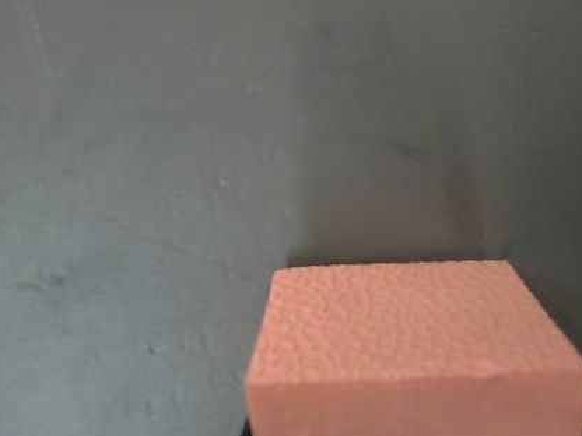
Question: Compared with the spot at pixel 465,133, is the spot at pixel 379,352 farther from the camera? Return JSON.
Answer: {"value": false}

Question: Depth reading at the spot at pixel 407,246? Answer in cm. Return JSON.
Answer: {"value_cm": 17}

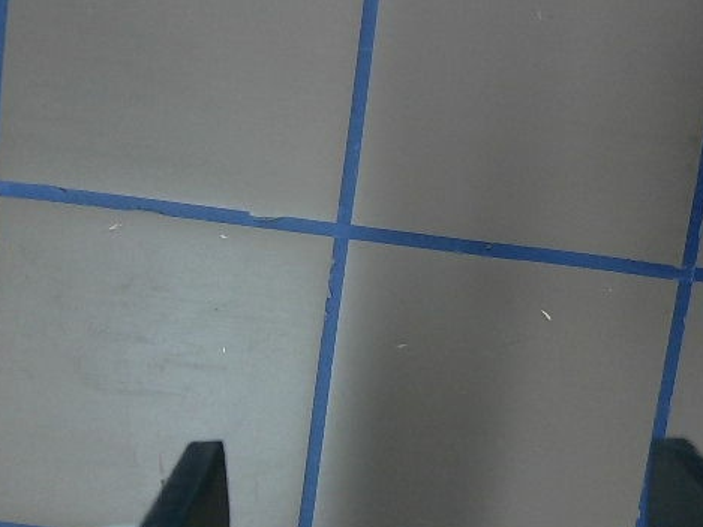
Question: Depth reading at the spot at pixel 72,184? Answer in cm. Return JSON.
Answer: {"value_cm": 48}

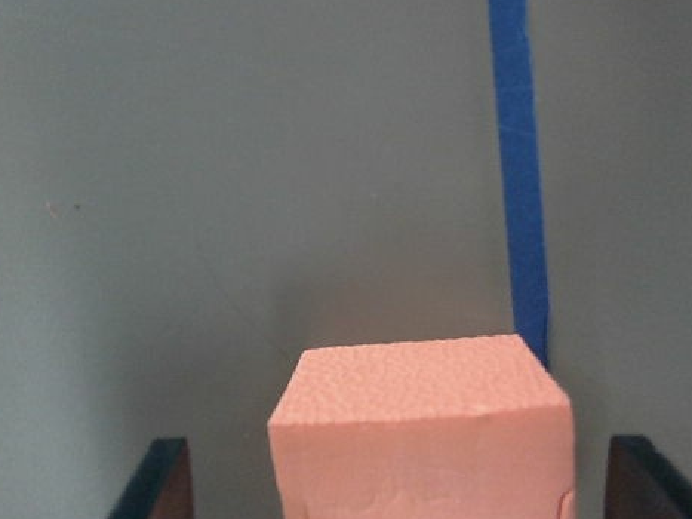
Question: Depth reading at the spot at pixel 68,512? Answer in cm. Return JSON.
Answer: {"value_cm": 20}

